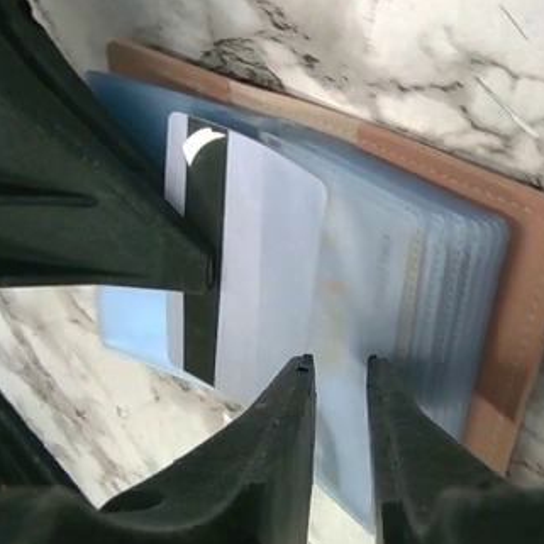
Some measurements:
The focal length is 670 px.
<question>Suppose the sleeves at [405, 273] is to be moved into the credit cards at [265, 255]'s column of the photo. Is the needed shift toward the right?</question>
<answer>No.</answer>
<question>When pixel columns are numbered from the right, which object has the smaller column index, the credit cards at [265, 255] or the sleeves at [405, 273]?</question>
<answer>The sleeves.</answer>
